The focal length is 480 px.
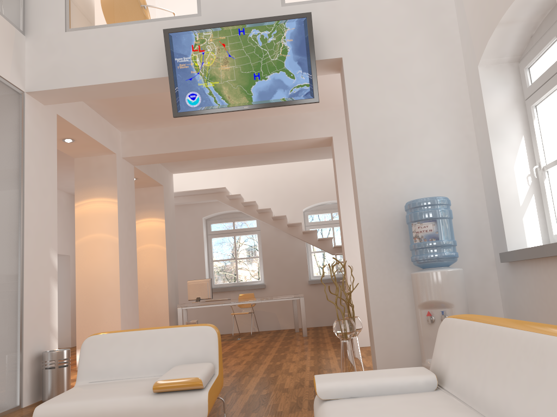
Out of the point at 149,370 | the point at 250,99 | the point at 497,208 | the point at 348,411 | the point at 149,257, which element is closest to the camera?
the point at 348,411

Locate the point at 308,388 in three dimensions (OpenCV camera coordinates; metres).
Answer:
(0.25, 1.54, 4.12)

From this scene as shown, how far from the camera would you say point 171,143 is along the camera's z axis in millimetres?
7190

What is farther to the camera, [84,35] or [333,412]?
[84,35]

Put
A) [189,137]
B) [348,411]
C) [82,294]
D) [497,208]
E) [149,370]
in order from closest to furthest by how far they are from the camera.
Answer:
[348,411]
[149,370]
[497,208]
[82,294]
[189,137]

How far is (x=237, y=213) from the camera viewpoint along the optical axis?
11334 millimetres

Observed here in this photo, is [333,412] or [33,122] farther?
[33,122]

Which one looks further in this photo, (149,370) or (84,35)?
(84,35)

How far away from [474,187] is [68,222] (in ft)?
30.1

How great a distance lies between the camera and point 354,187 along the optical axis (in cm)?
457

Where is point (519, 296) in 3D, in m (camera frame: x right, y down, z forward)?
(1.89, 0.69, 3.78)

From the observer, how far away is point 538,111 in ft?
13.0

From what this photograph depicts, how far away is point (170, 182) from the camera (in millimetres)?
9723

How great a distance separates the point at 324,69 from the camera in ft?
15.9

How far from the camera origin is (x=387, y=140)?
445 centimetres

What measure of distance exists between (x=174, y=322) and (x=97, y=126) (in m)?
4.22

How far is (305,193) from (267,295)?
244 centimetres

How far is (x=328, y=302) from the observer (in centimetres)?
1051

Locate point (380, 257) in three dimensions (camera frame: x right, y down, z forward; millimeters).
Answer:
(906, 433, 4286)

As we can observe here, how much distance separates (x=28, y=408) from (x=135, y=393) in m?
2.33

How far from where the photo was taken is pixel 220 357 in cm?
321

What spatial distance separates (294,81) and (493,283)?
253cm

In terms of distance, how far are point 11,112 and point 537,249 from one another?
15.2ft
